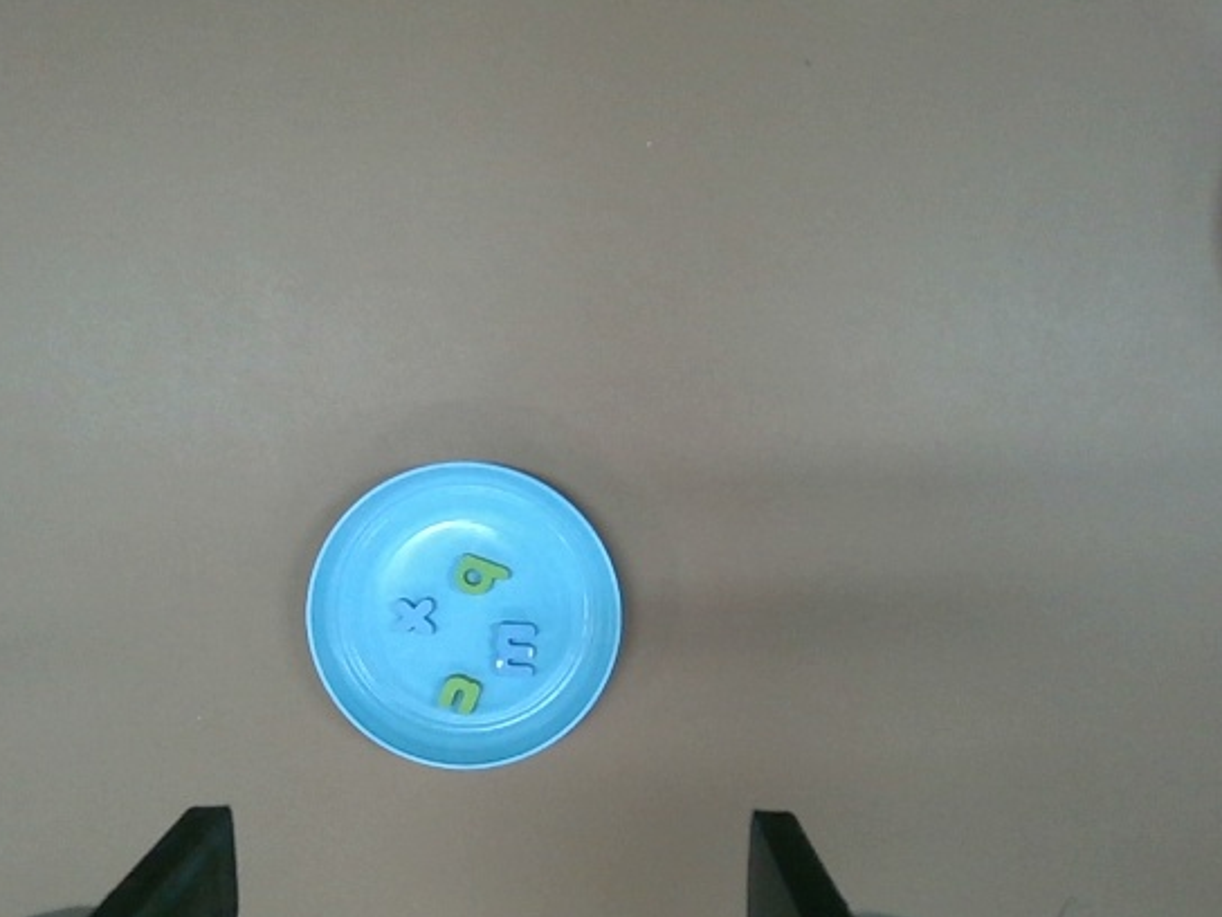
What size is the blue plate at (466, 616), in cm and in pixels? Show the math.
Actual span ≈ 19.9 cm
Edges: (308, 615), (621, 615)
Apparent span = 621 - 308 = 313 px
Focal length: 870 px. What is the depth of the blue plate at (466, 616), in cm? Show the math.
Depth = focal length × actual span / apparent span = 870 × 19.9 / 313 = 55.3 cm
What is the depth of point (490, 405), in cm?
56.3
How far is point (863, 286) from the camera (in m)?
0.558
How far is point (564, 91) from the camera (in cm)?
53.8
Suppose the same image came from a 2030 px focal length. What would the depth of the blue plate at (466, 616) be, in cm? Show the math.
Depth = focal length × actual span / apparent span = 2030 × 19.9 / 313 = 129.1 cm
